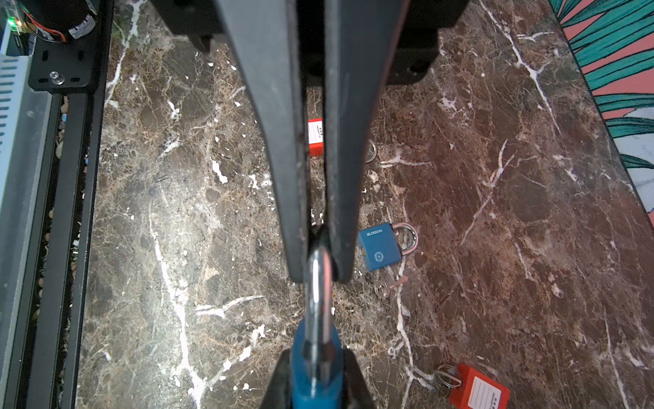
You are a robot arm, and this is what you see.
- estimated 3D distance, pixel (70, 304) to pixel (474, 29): 651 millimeters.
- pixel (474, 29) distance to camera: 438 millimeters.
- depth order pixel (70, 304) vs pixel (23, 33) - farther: Pixel (23, 33).
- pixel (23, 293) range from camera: 236 millimeters.
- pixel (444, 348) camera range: 282 millimeters.
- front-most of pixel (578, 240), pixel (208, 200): Pixel (208, 200).
